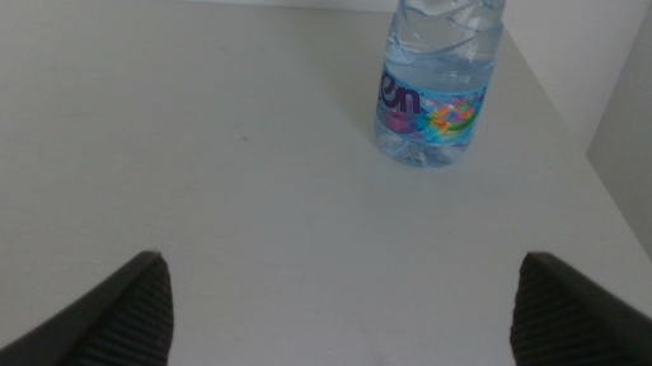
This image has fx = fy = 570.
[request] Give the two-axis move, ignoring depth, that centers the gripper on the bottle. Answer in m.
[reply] 0.064 metres right; 0.021 metres up
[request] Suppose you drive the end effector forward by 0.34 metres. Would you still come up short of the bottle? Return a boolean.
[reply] False
